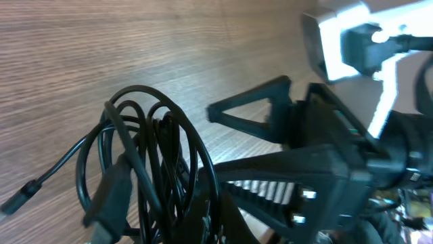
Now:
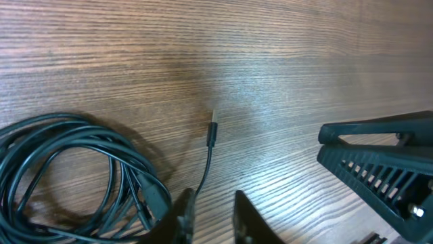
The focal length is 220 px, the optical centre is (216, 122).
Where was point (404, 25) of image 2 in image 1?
[266, 12]
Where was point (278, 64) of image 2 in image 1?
[148, 75]
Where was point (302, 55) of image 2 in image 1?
[172, 59]
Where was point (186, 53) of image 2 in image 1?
[24, 91]
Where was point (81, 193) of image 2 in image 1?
out of view
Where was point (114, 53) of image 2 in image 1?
out of view
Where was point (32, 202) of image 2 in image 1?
out of view
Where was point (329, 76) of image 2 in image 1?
[209, 72]
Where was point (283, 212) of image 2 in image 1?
hidden
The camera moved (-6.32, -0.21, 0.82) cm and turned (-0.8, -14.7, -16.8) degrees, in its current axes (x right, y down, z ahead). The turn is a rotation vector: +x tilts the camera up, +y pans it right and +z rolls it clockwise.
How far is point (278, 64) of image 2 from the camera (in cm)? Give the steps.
In image 1: (148, 75)
Lens distortion: small
With the camera's turn undone = (148, 75) rotated by (0.8, 14.7, 16.8) degrees = (222, 65)
Shift in x = 222 − 278 = -56 px
Pixels from centre = 222 − 216 = 6 px
Depth = (focal length × move right − pixels from centre × move ahead) / shift = (220 × (-6.32) − 6 × 0.82) / (-56) = (-1390.4 − 4.92) / (-56) = -1395.32 / (-56) = 24.9 cm
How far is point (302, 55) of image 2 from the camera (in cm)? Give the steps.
In image 1: (172, 59)
Lens distortion: small
With the camera's turn undone = (172, 59) rotated by (0.8, 14.7, 16.8) degrees = (249, 54)
Shift in x = 249 − 302 = -53 px
Pixels from centre = 249 − 216 = 33 px
Depth = (focal length × move right − pixels from centre × move ahead) / shift = (220 × (-6.32) − 33 × 0.82) / (-53) = (-1390.4 − 27.06) / (-53) = -1417.46 / (-53) = 26.7 cm
